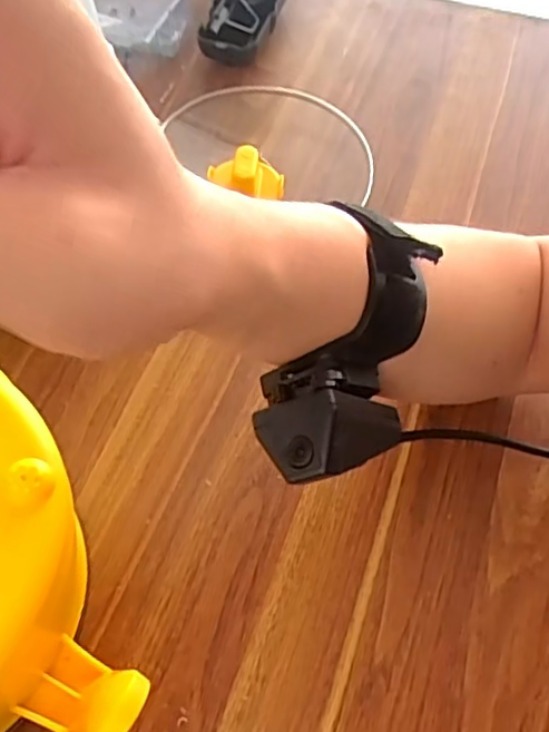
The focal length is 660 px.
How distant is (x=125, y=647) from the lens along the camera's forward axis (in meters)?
0.328

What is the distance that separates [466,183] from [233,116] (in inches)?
7.63

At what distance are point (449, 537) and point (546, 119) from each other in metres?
0.360

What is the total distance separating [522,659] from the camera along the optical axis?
319mm

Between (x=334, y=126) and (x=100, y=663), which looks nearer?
(x=100, y=663)

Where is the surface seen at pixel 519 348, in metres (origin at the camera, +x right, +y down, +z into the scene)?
(0.117, -0.008, 0.312)

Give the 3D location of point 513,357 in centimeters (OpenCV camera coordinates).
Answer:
(11.5, -0.4, 31.2)

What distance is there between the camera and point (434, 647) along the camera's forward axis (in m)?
0.324

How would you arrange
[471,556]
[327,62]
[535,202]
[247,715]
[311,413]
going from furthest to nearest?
[327,62]
[535,202]
[471,556]
[247,715]
[311,413]

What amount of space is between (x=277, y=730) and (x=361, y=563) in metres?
0.092

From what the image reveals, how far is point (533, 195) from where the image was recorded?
0.485 metres

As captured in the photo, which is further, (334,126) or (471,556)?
(334,126)

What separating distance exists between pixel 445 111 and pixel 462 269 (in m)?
0.294

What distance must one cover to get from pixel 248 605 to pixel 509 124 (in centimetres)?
41.8

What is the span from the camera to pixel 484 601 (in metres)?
0.334

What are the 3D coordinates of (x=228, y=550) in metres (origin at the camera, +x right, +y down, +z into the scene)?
(-0.025, 0.101, 0.354)

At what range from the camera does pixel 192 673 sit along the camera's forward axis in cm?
32.1

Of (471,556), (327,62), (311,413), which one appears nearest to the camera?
(311,413)

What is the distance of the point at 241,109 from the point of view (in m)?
0.545

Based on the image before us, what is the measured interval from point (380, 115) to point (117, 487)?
14.12 inches

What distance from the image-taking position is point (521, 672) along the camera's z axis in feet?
1.035

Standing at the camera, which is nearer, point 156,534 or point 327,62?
point 156,534

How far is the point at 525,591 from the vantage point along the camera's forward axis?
33.6cm
